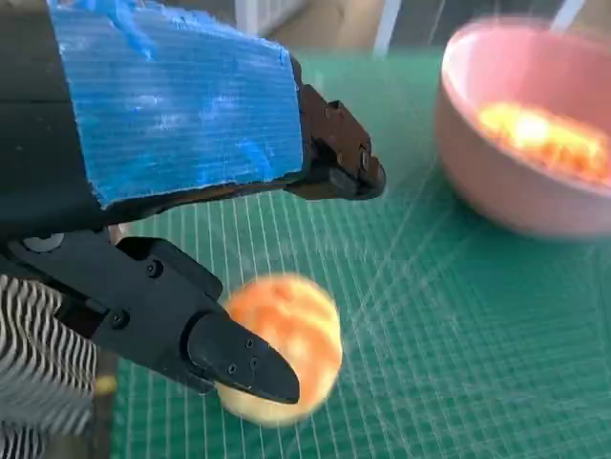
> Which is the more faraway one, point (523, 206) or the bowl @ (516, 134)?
The bowl @ (516, 134) is farther.
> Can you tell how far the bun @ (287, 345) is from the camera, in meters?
Depth: 0.168 meters.
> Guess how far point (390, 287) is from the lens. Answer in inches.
Looks like 9.5 inches.
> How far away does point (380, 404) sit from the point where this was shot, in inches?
8.0 inches, roughly.
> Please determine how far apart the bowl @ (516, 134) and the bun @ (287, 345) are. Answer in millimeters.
Roughly 219 millimeters.
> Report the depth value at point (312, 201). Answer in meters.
That's 0.276 meters.
